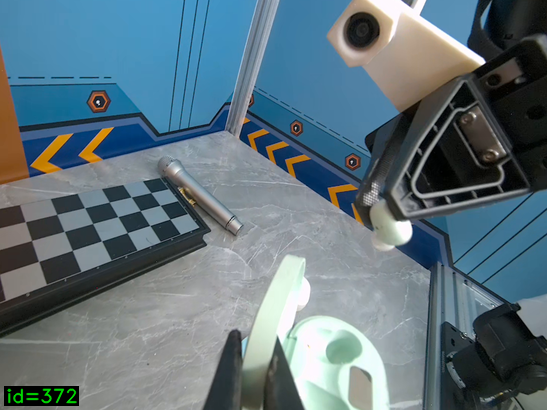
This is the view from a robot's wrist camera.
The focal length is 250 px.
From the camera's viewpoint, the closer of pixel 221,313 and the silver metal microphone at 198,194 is pixel 221,313.
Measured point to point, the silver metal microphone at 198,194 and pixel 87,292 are 25.1 cm apart.
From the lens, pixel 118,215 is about 38.9 cm away.
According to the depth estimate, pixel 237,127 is 88.4 cm from the camera.
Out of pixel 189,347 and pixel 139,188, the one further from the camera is pixel 139,188.
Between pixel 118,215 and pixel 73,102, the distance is 23.9 cm.
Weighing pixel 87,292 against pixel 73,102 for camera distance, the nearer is pixel 87,292.
